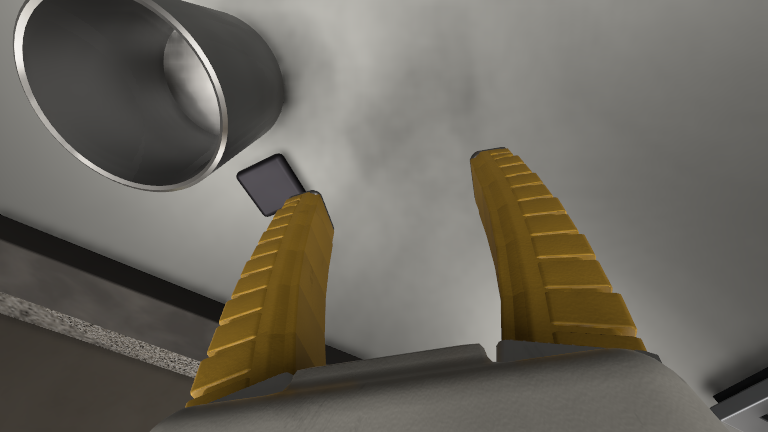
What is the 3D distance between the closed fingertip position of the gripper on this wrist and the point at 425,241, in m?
0.124

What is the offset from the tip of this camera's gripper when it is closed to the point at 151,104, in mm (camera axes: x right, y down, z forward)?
(-161, -63, 34)

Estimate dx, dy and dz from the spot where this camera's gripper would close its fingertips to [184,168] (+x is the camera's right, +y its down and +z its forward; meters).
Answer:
(-0.124, -0.017, 0.011)

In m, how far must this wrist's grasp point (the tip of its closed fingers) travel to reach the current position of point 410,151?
0.087

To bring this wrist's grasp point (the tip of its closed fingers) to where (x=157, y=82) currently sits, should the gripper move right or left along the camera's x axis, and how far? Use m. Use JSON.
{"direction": "left", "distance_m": 0.162}

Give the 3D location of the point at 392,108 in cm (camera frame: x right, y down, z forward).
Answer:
(0.6, -8.0, 22.8)

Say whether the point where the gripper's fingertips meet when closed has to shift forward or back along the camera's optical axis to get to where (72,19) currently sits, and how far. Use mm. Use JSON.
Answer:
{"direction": "back", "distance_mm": 29}

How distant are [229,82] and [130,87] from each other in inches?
3.80

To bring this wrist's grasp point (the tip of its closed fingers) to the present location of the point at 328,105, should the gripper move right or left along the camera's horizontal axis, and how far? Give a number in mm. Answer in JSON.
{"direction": "left", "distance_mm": 49}

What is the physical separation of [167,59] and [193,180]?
117mm

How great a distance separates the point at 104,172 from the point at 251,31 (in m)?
0.117

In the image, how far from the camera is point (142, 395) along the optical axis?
4.978 ft

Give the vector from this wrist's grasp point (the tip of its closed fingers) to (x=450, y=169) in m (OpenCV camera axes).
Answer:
(0.047, -0.028, 0.082)

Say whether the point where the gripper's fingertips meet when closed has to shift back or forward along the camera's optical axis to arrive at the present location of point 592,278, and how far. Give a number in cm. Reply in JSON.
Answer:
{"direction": "back", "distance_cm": 10.0}

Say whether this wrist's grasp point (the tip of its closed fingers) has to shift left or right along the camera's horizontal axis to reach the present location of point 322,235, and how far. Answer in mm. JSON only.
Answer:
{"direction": "left", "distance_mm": 38}

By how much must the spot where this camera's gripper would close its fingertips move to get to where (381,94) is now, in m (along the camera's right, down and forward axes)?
(-0.009, -0.078, 0.056)

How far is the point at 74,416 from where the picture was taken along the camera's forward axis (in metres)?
1.342

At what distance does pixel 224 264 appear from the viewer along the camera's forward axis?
301 mm

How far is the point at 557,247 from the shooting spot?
0.079 metres

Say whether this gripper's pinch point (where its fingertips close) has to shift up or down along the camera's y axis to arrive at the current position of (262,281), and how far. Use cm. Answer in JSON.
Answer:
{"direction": "down", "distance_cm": 3.2}
